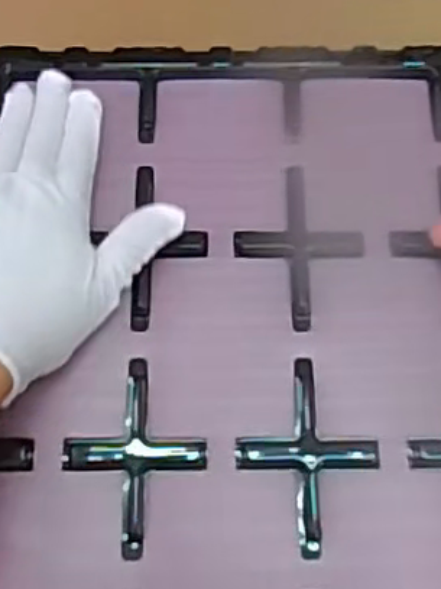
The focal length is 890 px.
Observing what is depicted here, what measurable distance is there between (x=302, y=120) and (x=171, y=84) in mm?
77

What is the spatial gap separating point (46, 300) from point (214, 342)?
9.0cm

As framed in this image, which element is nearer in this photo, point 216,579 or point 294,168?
point 216,579

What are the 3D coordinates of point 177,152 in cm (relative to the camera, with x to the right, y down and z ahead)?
(-2.4, -7.8, 48.6)

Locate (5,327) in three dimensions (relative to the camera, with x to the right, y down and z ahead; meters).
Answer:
(-0.097, 0.014, 0.407)

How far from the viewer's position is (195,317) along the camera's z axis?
1.511ft

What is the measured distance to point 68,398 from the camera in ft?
1.47

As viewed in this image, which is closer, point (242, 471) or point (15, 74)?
point (242, 471)

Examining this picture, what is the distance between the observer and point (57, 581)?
42.8cm

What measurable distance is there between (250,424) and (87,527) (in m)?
0.09

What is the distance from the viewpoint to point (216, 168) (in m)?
0.48

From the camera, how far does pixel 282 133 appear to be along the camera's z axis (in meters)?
0.49

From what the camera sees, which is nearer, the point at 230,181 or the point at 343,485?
the point at 343,485

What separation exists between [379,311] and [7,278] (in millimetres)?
187

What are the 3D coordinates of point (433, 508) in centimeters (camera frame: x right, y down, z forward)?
(9.9, 9.8, 43.4)

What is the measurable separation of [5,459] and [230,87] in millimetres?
228

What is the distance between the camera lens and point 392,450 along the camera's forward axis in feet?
1.45

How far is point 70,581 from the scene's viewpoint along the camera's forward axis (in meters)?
0.43

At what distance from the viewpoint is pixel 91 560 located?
431 millimetres

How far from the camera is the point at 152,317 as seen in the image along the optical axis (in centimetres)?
46.0

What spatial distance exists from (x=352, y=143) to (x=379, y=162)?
1.8cm
